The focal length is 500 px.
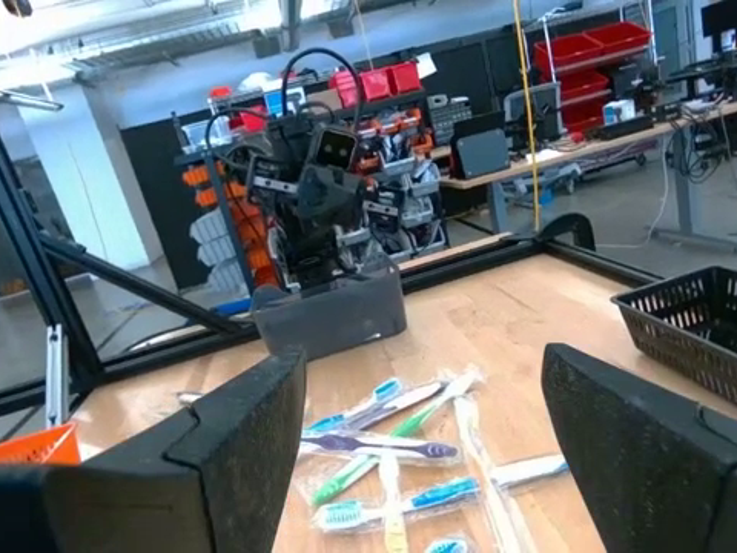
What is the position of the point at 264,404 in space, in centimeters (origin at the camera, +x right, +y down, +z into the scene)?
(-1.6, 2.0, 7.6)

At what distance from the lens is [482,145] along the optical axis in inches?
91.79

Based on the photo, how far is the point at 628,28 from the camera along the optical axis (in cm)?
480.4

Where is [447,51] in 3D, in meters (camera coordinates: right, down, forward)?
(0.779, -2.213, 4.845)

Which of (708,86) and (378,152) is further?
(708,86)

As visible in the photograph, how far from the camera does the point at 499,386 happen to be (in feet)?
1.492

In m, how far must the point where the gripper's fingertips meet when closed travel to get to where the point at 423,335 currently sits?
0.507

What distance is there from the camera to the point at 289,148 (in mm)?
603

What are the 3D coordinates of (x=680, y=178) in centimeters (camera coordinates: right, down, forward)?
(181.3, -56.6, 282.2)

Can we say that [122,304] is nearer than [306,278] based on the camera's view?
No

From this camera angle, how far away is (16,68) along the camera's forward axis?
15.150 feet

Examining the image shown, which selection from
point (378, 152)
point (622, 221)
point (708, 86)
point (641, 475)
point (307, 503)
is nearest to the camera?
point (641, 475)

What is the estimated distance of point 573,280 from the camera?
653 millimetres

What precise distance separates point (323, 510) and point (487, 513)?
11.6cm

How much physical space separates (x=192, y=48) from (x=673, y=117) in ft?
13.818

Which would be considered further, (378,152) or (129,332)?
(129,332)

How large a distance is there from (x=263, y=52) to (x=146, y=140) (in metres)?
1.517

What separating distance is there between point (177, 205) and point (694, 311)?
4.650m

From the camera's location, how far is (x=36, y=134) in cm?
486.8

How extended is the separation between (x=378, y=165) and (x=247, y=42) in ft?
11.427

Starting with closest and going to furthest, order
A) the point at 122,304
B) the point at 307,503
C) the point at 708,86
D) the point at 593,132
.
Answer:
the point at 307,503 → the point at 593,132 → the point at 708,86 → the point at 122,304

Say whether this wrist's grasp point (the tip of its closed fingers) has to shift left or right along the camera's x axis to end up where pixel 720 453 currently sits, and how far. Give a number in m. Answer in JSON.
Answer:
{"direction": "right", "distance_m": 0.031}

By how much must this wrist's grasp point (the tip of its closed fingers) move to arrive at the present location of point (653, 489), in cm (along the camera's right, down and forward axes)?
(2.8, 1.1, -4.0)

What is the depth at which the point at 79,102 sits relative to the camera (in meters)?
4.879

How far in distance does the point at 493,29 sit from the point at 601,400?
556.7cm

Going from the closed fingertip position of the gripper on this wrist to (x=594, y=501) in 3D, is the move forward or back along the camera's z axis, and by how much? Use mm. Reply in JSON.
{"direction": "back", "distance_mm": 25}

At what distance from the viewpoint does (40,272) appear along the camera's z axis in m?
0.683
